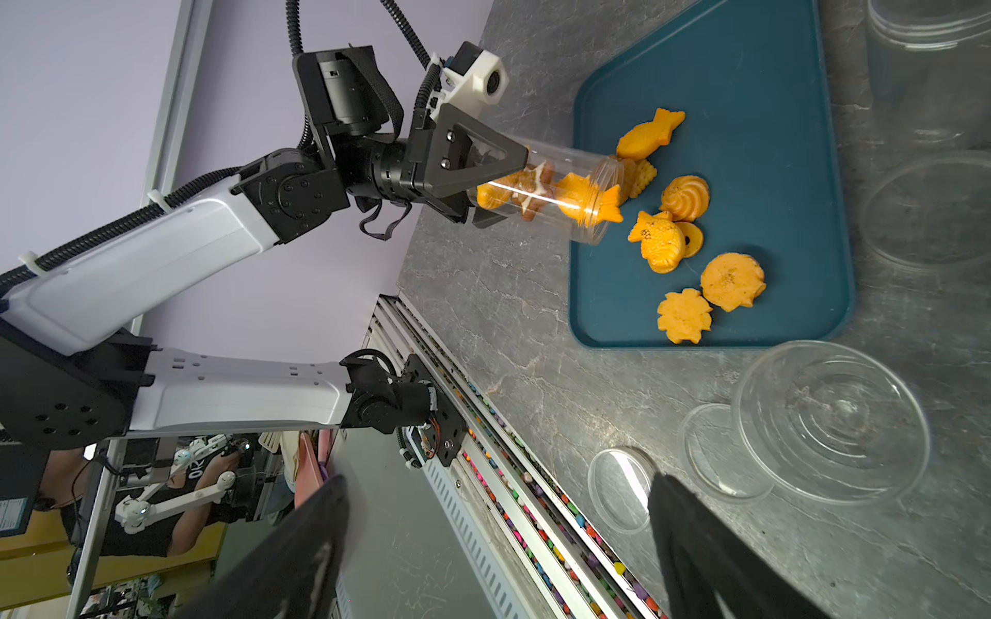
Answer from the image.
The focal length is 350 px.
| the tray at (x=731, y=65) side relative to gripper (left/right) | Right. |
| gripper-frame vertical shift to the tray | Up by 12.5 cm. |
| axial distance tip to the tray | 30.3 cm. |
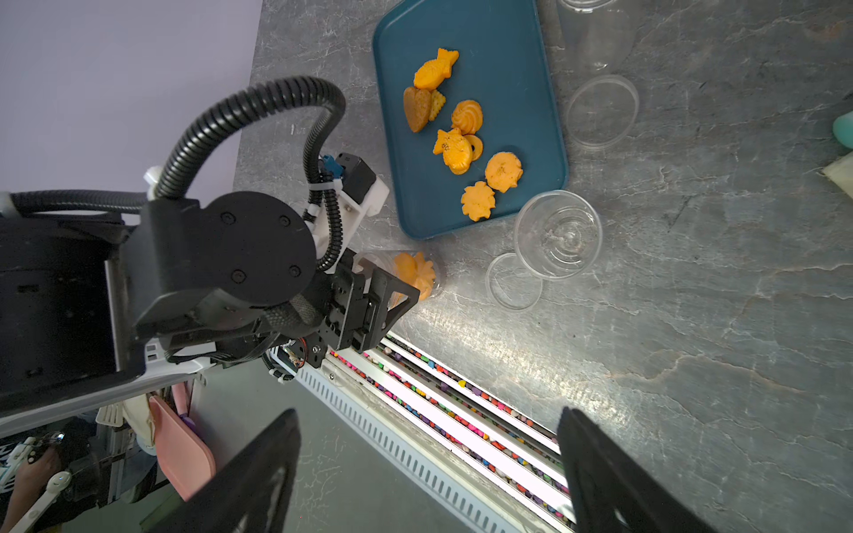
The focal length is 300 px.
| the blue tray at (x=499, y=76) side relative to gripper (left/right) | Right. |
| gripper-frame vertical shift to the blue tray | Up by 11.0 cm. |
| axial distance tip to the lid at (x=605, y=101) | 27.9 cm. |
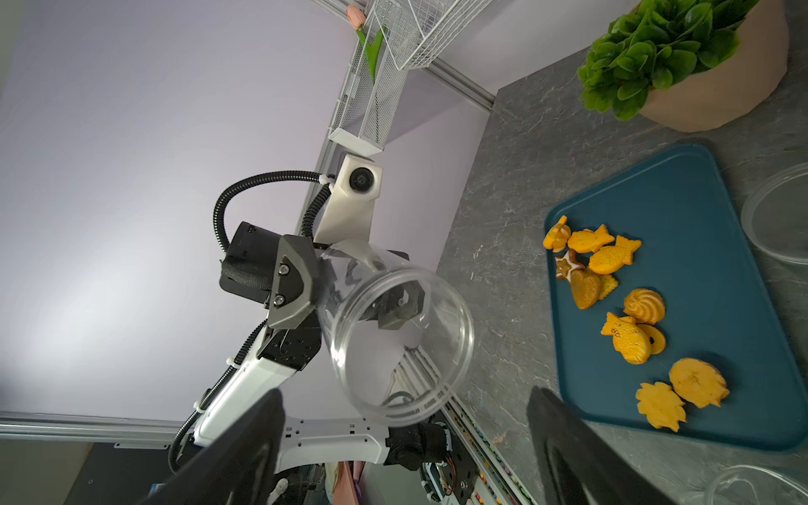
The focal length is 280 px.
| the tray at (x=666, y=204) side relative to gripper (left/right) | Right. |
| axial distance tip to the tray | 28.0 cm. |
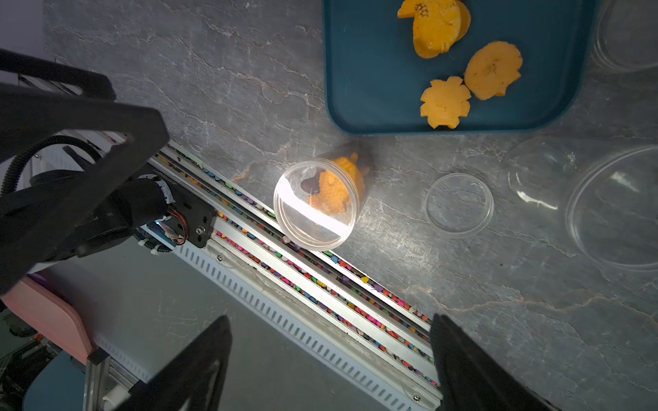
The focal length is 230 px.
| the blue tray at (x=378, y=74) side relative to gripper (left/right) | Right. |
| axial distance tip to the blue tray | 20.3 cm. |
